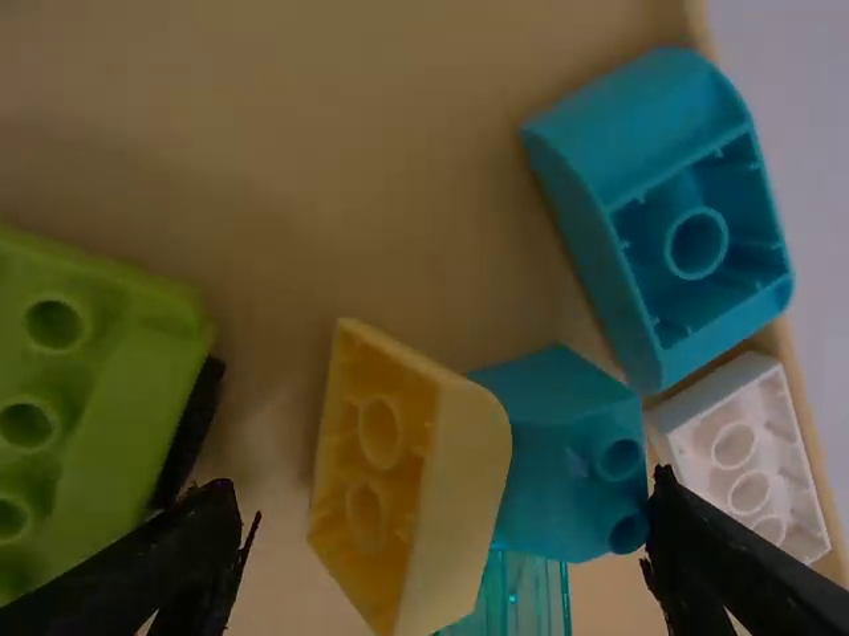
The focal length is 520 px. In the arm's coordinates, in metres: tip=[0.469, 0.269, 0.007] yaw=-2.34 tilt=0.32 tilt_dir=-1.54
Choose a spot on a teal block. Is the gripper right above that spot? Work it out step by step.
Teal block: at (571, 456)
Spot straight below the gripper: (438, 510)
Offset right in the image ≈ 0.022 m
Offset up in the image ≈ 0.013 m
Image right, in the arm's axes = (cos(yaw), sin(yaw)) = (cos(-2.34), sin(-2.34)) = (-0.696, -0.718)
Image up, in the arm's axes = (-sin(yaw), cos(yaw)) = (0.718, -0.696)
Move = offset right × image right + offset up × image up = 0.022 × (-0.696, -0.718) + 0.013 × (0.718, -0.696) = (-0.006, -0.025) m
Goal = tip + move = (0.469, 0.269) + (-0.006, -0.025) = (0.463, 0.244) m
Distance to move = √((-0.006)² + (-0.025)²) = 0.026 m
Lined up (within 0.02 m)? 0.026 ≥ 0.02, so no
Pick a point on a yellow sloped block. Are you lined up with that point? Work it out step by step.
Yellow sloped block: at (411, 489)
Spot straight below the gripper: (438, 510)
Offset right in the image ≈ -0.006 m
Offset up in the image ≈ 0.012 m
Image right, in the arm's axes = (cos(yaw), sin(yaw)) = (cos(-2.34), sin(-2.34)) = (-0.696, -0.718)
Image up, in the arm's axes = (-sin(yaw), cos(yaw)) = (0.718, -0.696)
Move = offset right × image right + offset up × image up = -0.006 × (-0.696, -0.718) + 0.012 × (0.718, -0.696) = (0.013, -0.004) m
Goal = tip + move = (0.469, 0.269) + (0.013, -0.004) = (0.482, 0.265) m
Distance to move = √(0.013² + (-0.004)²) = 0.014 m
Lined up (within 0.02 m)? 0.014 < 0.02, so yes
